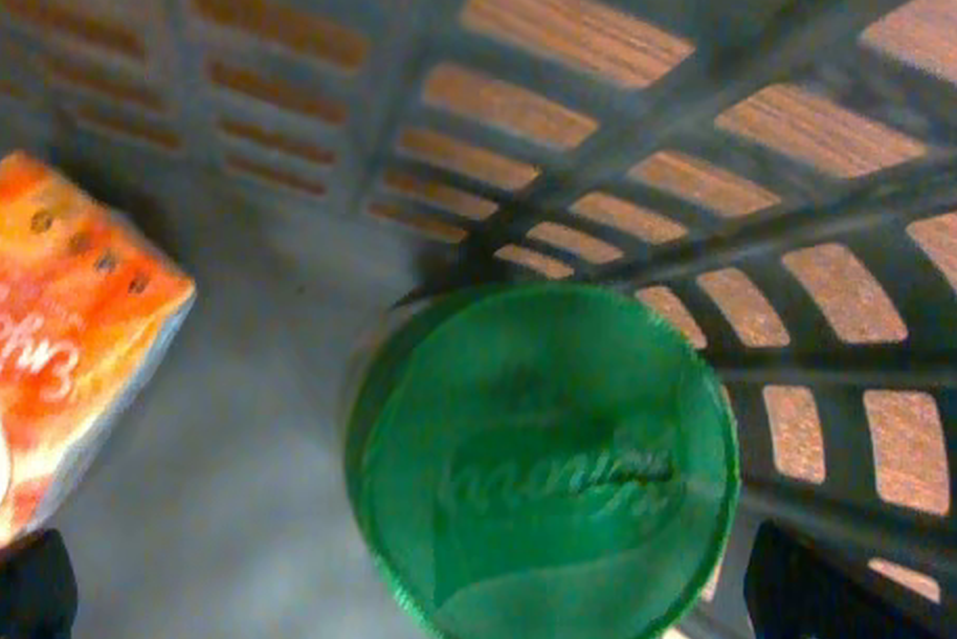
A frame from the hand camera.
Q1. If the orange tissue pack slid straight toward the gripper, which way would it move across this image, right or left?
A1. right

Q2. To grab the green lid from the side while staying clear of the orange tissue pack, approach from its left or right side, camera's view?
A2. right

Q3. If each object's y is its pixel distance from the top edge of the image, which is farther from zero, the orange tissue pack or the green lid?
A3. the green lid

